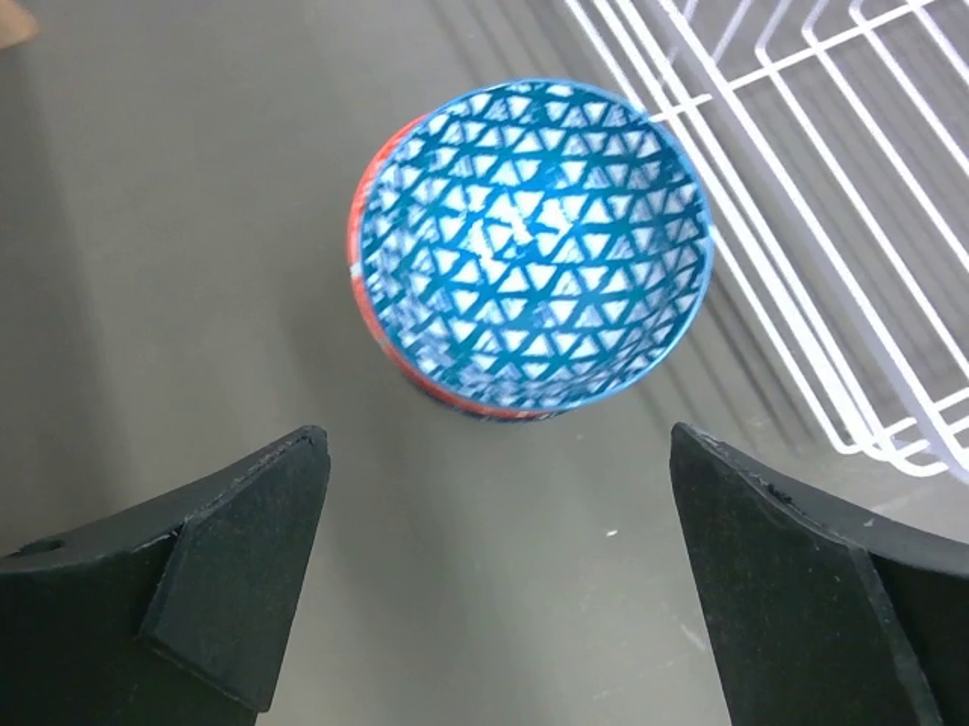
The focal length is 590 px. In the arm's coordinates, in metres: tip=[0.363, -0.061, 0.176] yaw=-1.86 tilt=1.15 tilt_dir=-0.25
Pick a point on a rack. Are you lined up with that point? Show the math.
Rack: pixel (815, 114)
Where the gripper would land if lowered vertically: (521, 486)
Gap right in the picture ≈ 0.167 m
Gap up in the picture ≈ 0.204 m
Picture right, in the arm's axes = (cos(yaw), sin(yaw)) = (cos(-1.86), sin(-1.86)) = (-0.285, -0.958)
Picture up, in the arm's axes = (-sin(yaw), cos(yaw)) = (0.958, -0.285)
Move = gap right · picture right + gap up · picture up = 0.167 · (-0.285, -0.958) + 0.204 · (0.958, -0.285) = (0.148, -0.218) m
Target = tip + move = (0.363, -0.061) + (0.148, -0.218) = (0.511, -0.279) m
Distance to move = √(0.148² + (-0.218)²) = 0.263 m
Lined up (within 0.02 m)? 0.263 ≥ 0.02, so no
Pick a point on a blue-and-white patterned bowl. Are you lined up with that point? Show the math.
Blue-and-white patterned bowl: pixel (533, 245)
Where the gripper would land if lowered vertically: (521, 486)
Gap right in the picture ≈ 0.009 m
Gap up in the picture ≈ 0.088 m
Picture right, in the arm's axes = (cos(yaw), sin(yaw)) = (cos(-1.86), sin(-1.86)) = (-0.285, -0.958)
Picture up, in the arm's axes = (-sin(yaw), cos(yaw)) = (0.958, -0.285)
Move = gap right · picture right + gap up · picture up = 0.009 · (-0.285, -0.958) + 0.088 · (0.958, -0.285) = (0.082, -0.034) m
Target = tip + move = (0.363, -0.061) + (0.082, -0.034) = (0.445, -0.095) m
Distance to move = √(0.082² + (-0.034)²) = 0.089 m
Lined up (within 0.02 m)? 0.089 ≥ 0.02, so no
